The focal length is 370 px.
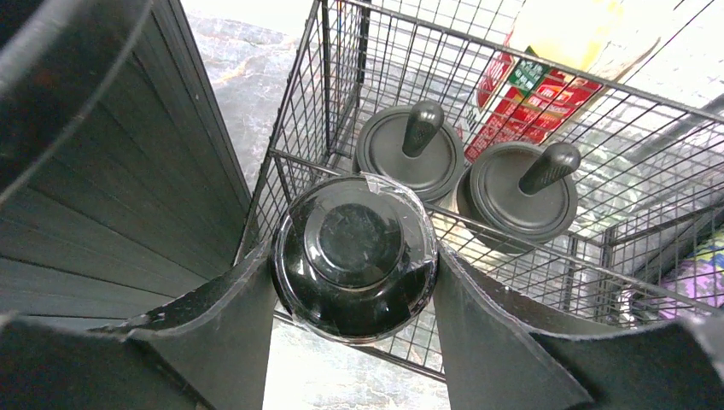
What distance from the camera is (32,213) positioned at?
0.081 m

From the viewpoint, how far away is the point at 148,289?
16.0 centimetres

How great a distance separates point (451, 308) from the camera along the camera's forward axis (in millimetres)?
113

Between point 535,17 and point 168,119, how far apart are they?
6.82 inches

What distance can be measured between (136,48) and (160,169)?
4.4 cm

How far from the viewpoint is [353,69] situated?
0.319 meters

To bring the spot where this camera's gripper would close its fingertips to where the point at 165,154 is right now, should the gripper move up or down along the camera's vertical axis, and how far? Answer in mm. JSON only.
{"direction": "up", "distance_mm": 35}

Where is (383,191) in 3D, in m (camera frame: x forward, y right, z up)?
(0.126, 0.008, 0.005)

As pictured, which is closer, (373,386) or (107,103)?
(107,103)

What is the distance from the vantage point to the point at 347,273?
112 millimetres

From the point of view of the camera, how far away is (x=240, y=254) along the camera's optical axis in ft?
0.649

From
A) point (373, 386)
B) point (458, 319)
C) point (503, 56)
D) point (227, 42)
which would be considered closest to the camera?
point (458, 319)

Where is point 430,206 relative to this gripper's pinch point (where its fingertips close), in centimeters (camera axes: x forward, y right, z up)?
(3.7, 3.7, 1.7)

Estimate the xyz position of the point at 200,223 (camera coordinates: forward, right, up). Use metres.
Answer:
(0.176, -0.077, -0.008)

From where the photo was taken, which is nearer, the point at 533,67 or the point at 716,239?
the point at 533,67

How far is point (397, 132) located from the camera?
20.9 cm

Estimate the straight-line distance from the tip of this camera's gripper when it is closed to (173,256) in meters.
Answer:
0.083

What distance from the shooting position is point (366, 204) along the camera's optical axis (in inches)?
4.69

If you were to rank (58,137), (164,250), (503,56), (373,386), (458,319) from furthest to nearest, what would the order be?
(373,386) > (503,56) > (164,250) > (458,319) > (58,137)

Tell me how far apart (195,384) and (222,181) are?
0.458ft

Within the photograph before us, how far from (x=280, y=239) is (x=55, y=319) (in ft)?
0.250

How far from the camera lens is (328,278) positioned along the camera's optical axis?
11.2cm

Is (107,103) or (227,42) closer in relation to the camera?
(107,103)

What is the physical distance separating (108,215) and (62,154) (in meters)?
0.032

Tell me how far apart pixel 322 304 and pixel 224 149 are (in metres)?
0.118

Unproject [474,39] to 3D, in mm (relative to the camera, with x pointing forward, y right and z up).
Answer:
(174, 54, 79)

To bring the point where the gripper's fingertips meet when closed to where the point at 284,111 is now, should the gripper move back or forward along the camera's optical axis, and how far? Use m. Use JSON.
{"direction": "forward", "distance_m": 0.039}
